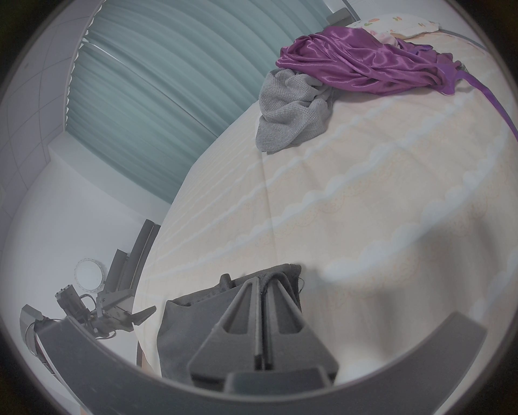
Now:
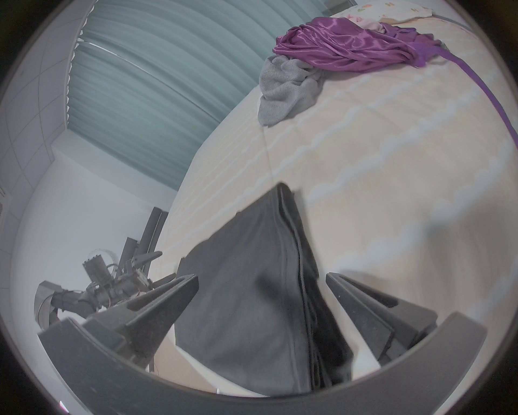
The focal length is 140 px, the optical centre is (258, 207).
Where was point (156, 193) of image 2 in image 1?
[149, 205]
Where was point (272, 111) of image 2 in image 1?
[272, 136]
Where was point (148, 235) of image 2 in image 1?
[139, 248]
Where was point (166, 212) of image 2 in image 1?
[158, 226]
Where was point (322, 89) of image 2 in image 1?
[332, 111]
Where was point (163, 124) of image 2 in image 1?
[160, 136]
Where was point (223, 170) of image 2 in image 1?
[214, 199]
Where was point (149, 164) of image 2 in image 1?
[143, 175]
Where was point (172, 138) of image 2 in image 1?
[168, 151]
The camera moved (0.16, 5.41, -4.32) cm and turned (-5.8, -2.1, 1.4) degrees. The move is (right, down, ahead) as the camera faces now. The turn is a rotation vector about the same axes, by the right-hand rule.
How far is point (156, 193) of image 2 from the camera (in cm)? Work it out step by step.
Match in image 1: (149, 205)
Lens distortion: too large to triangulate
Depth ≈ 210.3 cm
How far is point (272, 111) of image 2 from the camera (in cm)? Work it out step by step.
Match in image 1: (272, 136)
Lens distortion: too large to triangulate
Depth ≈ 27.0 cm
